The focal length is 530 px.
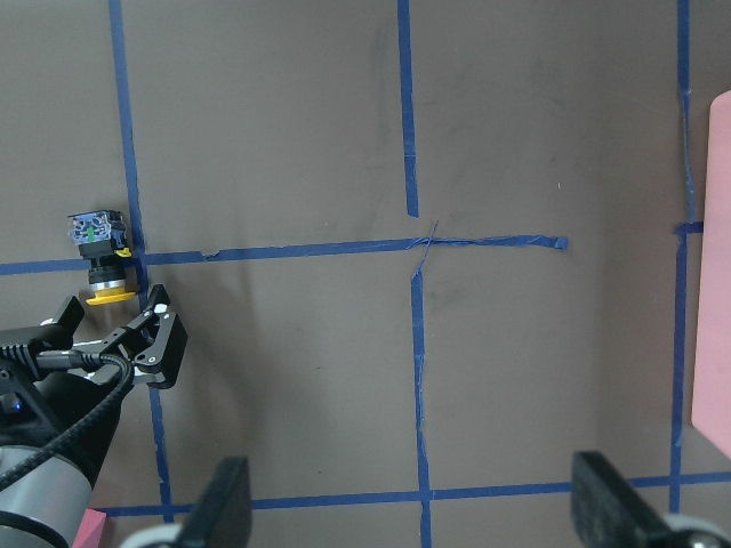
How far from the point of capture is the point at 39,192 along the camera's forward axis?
1.507 ft

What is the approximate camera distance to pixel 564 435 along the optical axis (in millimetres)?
491

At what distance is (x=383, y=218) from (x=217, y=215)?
14.4cm

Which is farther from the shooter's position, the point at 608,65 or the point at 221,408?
the point at 221,408

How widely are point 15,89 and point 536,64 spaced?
17.32 inches

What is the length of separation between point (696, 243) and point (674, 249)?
1.9 centimetres

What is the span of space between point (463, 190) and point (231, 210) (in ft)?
0.662

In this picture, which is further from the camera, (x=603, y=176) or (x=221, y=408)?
(x=221, y=408)

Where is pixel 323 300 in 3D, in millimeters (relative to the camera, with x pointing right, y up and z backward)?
(-38, -23, -473)

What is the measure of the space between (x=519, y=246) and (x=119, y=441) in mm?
406

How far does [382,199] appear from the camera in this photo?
0.460 meters

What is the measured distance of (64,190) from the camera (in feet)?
1.505

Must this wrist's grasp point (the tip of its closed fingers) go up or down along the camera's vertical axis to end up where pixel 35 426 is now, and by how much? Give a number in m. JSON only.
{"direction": "down", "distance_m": 0.034}

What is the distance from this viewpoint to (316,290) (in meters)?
0.471

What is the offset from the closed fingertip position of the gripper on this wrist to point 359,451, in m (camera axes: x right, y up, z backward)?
(-0.019, -0.106, -0.332)

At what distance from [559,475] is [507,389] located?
0.323ft

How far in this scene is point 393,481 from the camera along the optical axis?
0.497 meters

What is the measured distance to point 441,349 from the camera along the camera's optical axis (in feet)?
1.572

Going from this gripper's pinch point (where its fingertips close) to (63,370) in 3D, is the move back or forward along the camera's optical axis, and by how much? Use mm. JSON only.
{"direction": "forward", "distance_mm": 215}

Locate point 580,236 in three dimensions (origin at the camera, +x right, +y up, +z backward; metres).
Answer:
(0.187, 0.034, -0.464)

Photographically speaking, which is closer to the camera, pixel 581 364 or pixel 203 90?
pixel 203 90

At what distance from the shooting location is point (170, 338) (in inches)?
15.96

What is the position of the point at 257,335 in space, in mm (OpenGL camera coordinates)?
(-98, -54, -477)

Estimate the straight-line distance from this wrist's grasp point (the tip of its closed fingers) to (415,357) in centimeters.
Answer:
32.2

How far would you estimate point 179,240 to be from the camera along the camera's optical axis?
0.465m
